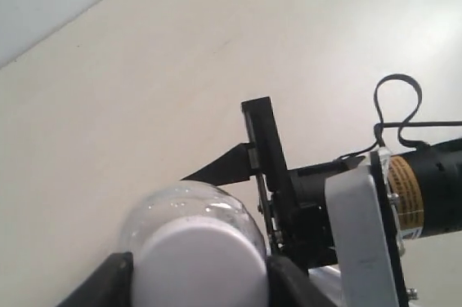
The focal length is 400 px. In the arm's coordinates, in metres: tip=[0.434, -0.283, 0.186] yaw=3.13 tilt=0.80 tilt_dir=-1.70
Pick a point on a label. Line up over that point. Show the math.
Label: at (402, 180)
Where the gripper would land: (204, 285)
Error right in the image ≈ 0.129 m
Error up in the image ≈ 0.080 m
Image right, in the arm's axes = (cos(yaw), sin(yaw)) = (cos(3.13), sin(3.13)) = (-1.000, 0.012)
Image up, in the arm's axes = (-sin(yaw), cos(yaw)) = (-0.012, -1.000)
Move = error right * image right + error up * image up = 0.129 * (-1.000, 0.012) + 0.080 * (-0.012, -1.000) = (-0.130, -0.078) m
Target = tip + move = (0.434, -0.283) + (-0.130, -0.078) = (0.304, -0.361) m
Distance to move = sqrt((-0.130)^2 + (-0.078)^2) = 0.152 m
Lined up before the move (within 0.02 m)? 0.152 >= 0.02, so no
